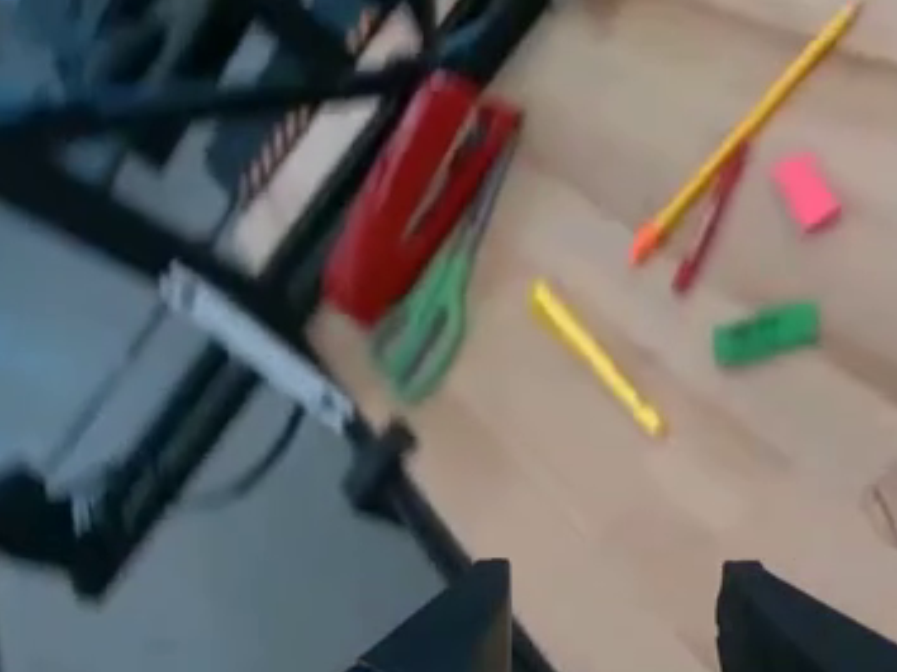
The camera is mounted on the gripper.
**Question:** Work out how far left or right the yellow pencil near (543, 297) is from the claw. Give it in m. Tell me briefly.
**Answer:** Roughly 0.012 m left.

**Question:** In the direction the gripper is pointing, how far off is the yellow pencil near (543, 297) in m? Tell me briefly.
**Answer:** Approx. 0.385 m.

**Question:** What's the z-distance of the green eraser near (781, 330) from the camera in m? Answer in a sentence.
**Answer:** I'd say 0.387 m.

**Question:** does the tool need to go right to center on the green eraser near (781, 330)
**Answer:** yes

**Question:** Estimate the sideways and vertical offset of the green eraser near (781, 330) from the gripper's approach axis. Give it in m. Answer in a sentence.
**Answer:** It's 0.101 m right and 0.027 m down in the gripper's frame.

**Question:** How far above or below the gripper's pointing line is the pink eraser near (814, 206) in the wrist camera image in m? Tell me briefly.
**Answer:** Just 0.028 m up.

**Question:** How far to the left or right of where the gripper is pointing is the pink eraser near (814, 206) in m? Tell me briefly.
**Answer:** 0.120 m right, roughly.

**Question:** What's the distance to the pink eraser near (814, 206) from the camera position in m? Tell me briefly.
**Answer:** Maybe 0.399 m.

